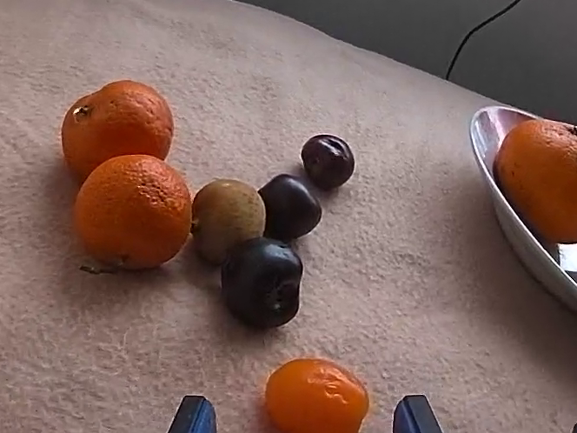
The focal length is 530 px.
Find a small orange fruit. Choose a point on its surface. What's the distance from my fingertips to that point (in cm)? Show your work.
Where the fingertips would meet: at (303, 411), depth ≈ 13.1 cm
Small orange fruit: at (315, 403), depth ≈ 13.8 cm
Ahead = object depth - fingertip depth = 13.8 - 13.1 = 0.7 cm
Right of the fingertips ≈ 0.3 cm
Down from the fingertips ≈ 0.0 cm
Distance = √(ahead² + right² + down²) = √(0.7² + 0.3² + 0.0²) = 0.8 cm
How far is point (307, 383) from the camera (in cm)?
14.0
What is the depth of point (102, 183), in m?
0.145
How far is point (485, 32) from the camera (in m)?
0.495
